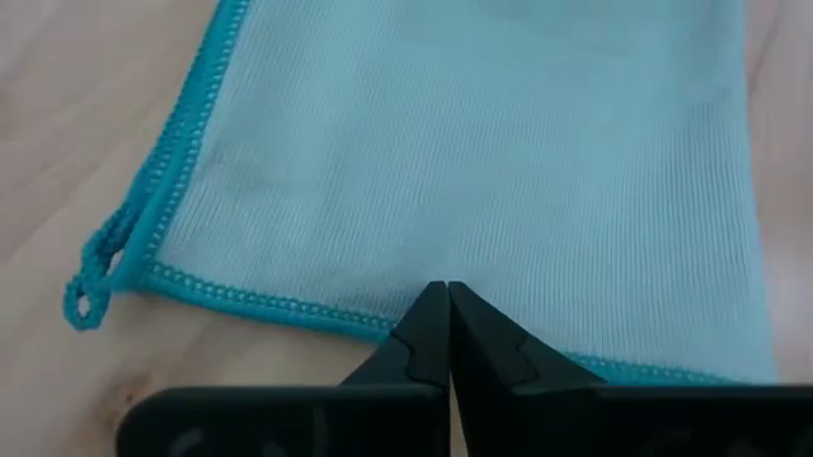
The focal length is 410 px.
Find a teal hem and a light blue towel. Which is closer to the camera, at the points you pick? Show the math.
Teal hem: at (134, 229), depth: about 9.9 cm
Light blue towel: at (492, 144), depth: about 12.5 cm
Comparison: 9.9 < 12.5
Closer: teal hem
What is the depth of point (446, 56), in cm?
12.8
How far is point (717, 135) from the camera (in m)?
0.142
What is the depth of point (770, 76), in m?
0.154
